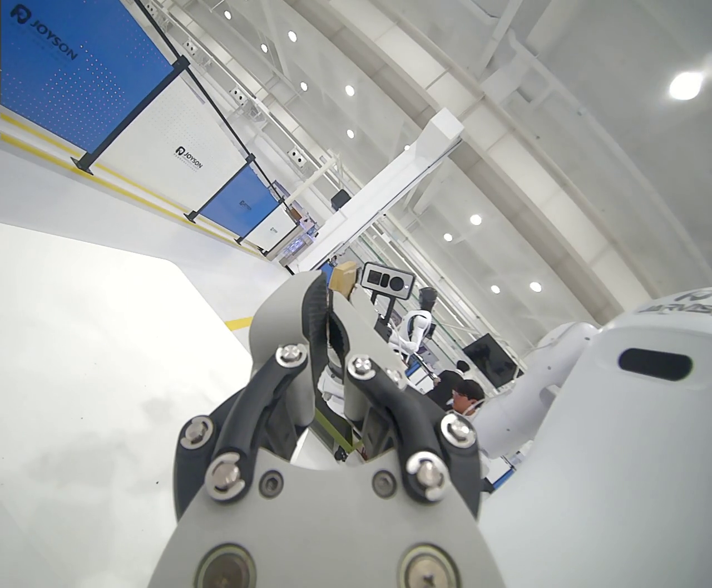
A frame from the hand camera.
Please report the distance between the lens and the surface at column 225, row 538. Maybe 60 millimetres.
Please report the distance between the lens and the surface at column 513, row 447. Maybe 509 millimetres.
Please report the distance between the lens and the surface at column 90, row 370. Maybe 315 millimetres.
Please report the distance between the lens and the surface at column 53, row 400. Maybe 256 millimetres.
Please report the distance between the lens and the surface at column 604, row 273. Maybe 5746 millimetres.
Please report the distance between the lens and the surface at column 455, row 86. Maybe 5898 millimetres.
